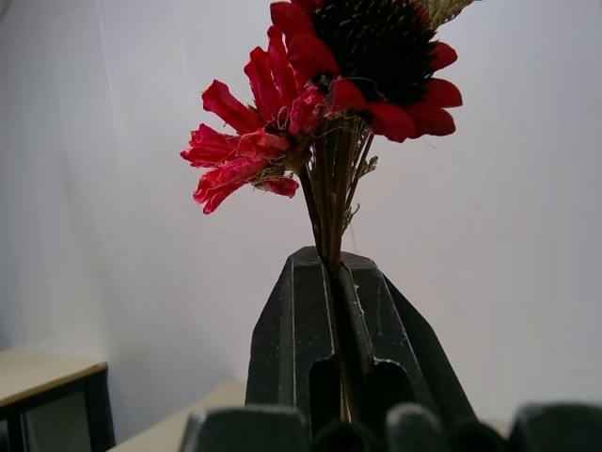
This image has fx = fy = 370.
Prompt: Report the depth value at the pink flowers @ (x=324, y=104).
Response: The pink flowers @ (x=324, y=104) sits about 0.081m away.

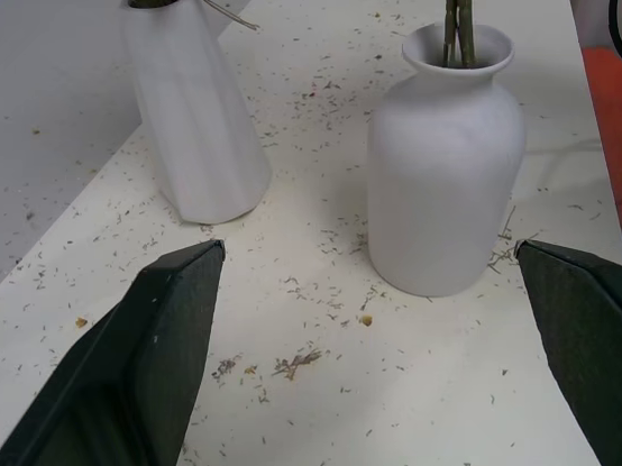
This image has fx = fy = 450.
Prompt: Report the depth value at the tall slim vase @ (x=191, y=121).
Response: The tall slim vase @ (x=191, y=121) sits about 0.238m away.

